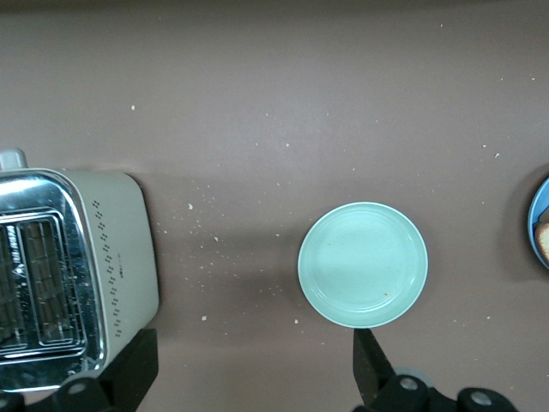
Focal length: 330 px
1. In this image, is the toaster less than 40 centimetres from the tips of the fingers?
Yes
2. Is the gripper more to the left than the mint-green plate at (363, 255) is?
Yes
3. How far in the gripper's pointing direction does the mint-green plate lie beyond the fingertips? A rough figure will do. Spell it out.
Thirty-six centimetres
